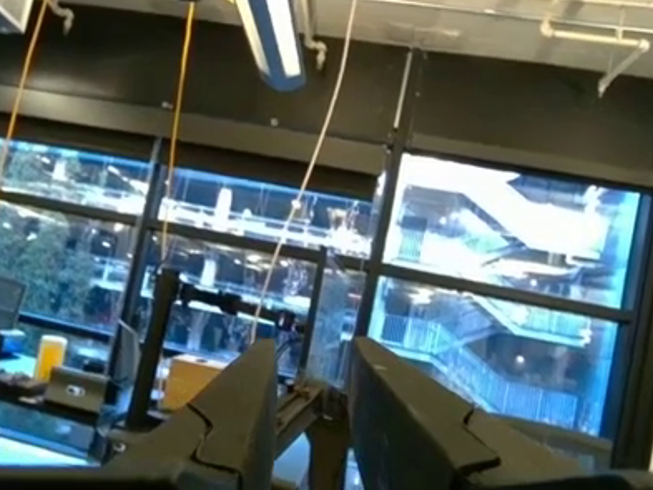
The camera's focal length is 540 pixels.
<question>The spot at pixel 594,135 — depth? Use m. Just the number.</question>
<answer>3.605</answer>
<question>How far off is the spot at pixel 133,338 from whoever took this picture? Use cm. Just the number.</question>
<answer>273.7</answer>
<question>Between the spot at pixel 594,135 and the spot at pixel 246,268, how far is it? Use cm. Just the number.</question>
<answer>236.1</answer>
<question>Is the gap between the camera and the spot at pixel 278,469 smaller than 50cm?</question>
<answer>No.</answer>
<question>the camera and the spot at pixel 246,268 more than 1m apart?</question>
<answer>Yes.</answer>
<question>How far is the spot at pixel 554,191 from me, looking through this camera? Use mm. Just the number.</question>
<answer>3652</answer>
